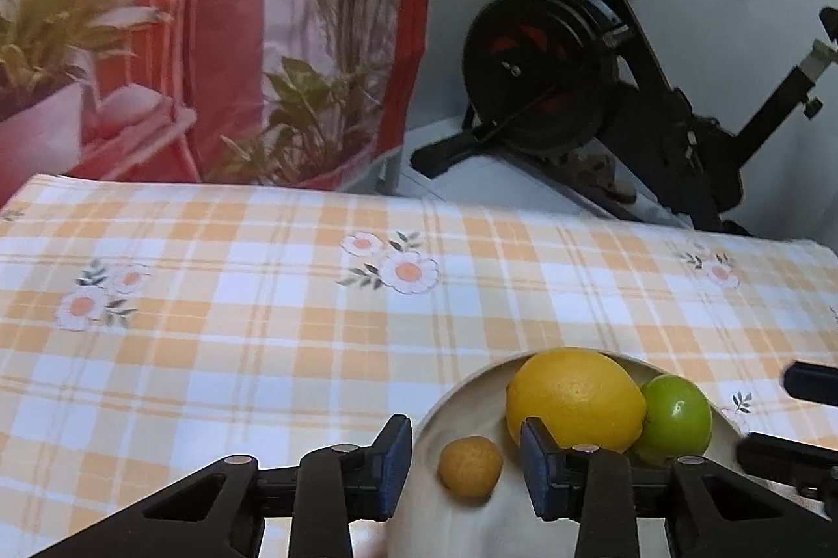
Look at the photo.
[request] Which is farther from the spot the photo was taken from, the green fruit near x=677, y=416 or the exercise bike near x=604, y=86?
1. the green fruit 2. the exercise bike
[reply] 2
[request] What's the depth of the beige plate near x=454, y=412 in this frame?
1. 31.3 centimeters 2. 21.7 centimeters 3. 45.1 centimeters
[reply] 2
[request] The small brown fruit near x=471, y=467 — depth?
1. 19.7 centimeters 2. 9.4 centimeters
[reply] 1
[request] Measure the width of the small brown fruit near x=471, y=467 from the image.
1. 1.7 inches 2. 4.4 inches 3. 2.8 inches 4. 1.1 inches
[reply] 4
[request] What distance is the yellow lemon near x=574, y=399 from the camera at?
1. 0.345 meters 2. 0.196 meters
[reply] 2
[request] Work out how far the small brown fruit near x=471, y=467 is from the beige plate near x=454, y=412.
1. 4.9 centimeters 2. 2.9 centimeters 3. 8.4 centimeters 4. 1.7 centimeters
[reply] 2
